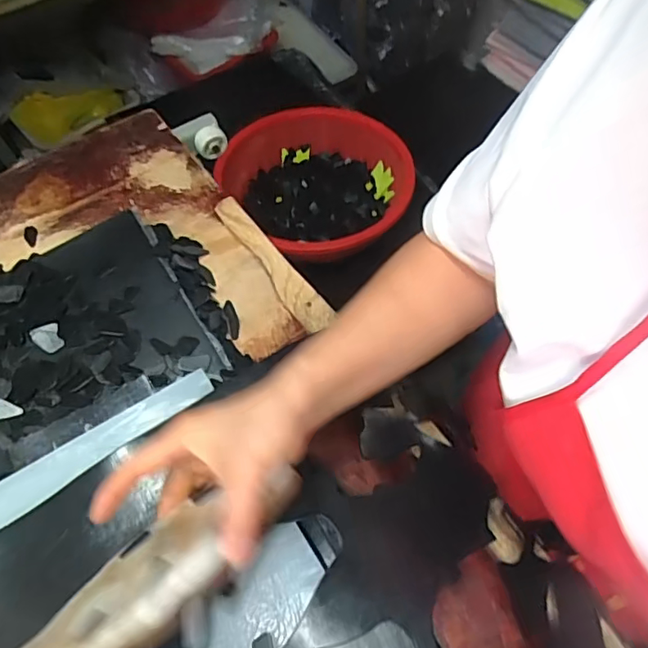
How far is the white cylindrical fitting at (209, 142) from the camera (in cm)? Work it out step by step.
Edge pixels: (210, 124), (210, 160)
True size: about 5.1 cm
Size in the image = 160 - 124 = 36 px
Focal length: about 540 px
Distance = focal length * true size / size in the image = 540 * 5.1 / 36 = 76.5 cm
